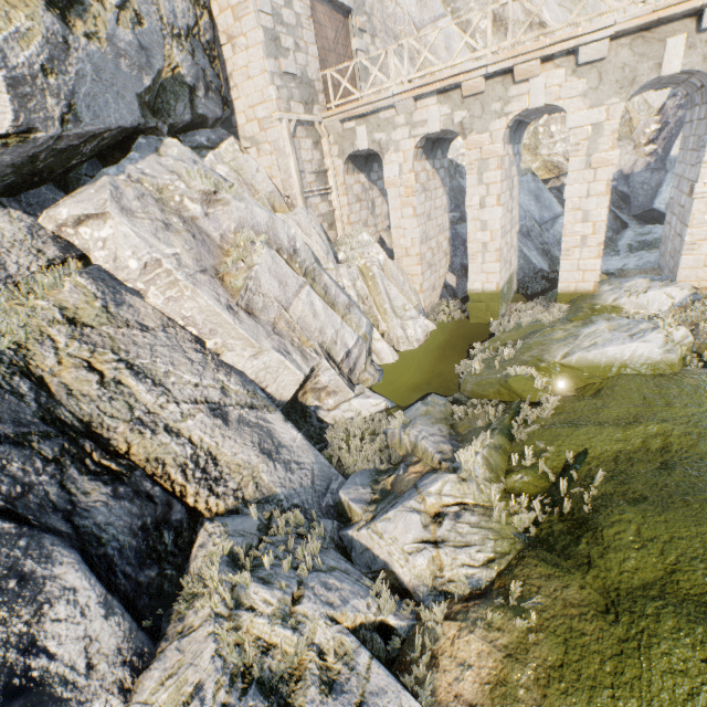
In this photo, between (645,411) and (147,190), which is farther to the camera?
(147,190)

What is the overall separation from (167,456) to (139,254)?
13.8ft

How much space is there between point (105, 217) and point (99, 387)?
359cm

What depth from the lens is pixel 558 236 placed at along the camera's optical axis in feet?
64.6

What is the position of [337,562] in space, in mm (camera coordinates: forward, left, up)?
(5488, 249, -3250)

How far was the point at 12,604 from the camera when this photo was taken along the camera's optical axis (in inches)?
139

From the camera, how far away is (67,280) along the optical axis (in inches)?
263

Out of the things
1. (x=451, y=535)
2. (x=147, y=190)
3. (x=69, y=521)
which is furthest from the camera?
(x=147, y=190)

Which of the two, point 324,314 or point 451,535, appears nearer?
point 451,535

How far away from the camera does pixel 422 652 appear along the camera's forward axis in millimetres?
4707

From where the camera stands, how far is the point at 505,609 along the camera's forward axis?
4.66 m

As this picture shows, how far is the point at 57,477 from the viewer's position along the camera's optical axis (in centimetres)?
465

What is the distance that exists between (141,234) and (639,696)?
33.4ft

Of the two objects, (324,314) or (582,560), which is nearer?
(582,560)

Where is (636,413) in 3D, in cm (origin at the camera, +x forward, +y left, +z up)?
(667, -535, -114)

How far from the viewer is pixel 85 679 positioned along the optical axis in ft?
11.7

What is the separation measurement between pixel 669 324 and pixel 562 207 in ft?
52.9

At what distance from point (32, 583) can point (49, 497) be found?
1.04 m

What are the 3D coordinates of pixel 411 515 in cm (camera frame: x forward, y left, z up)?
(592, -97, -271)

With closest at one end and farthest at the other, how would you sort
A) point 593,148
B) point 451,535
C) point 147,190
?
point 451,535 < point 147,190 < point 593,148

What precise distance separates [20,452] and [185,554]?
2.56 metres

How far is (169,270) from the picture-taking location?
295 inches

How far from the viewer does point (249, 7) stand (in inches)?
425
